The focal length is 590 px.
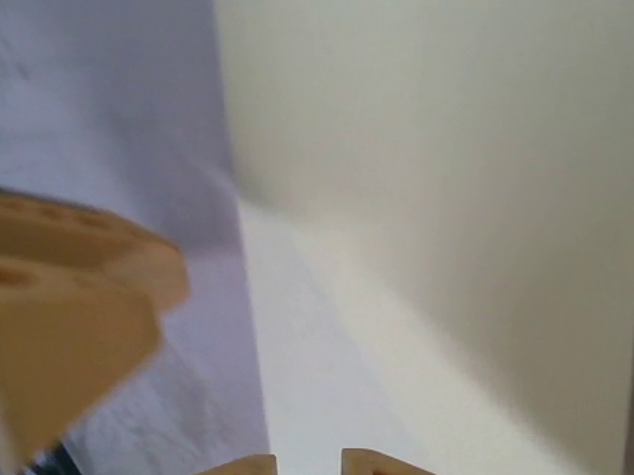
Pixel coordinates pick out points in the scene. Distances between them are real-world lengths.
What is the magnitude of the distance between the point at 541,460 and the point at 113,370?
0.271ft

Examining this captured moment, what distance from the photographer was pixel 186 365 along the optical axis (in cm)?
21.7

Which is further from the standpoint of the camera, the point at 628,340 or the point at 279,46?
the point at 279,46

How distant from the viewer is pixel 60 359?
107mm

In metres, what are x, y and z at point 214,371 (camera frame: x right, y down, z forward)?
(-0.035, 0.046, 0.199)

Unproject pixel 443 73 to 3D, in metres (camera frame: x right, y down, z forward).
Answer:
(0.021, -0.027, 0.098)

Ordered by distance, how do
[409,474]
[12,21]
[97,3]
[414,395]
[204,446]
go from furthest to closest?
[12,21], [204,446], [97,3], [414,395], [409,474]

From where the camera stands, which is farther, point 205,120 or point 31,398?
point 205,120

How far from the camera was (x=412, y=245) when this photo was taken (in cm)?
11.3

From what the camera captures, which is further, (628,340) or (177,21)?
(177,21)

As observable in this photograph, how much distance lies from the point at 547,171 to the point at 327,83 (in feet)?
0.165

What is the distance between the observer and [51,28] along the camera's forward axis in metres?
0.239

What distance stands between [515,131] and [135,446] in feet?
0.912

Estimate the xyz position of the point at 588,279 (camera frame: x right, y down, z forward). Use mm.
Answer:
(40, 6, 87)

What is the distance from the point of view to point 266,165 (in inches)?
5.68

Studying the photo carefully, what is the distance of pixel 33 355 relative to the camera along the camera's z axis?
10.4 cm

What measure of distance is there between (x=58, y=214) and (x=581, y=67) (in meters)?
0.138

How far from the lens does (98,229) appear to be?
0.158 m

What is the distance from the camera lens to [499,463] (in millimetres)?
109

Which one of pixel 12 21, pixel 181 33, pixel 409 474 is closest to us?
pixel 409 474

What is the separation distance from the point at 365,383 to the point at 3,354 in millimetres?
76

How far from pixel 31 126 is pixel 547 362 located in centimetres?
28.5

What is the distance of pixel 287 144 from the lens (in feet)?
0.445
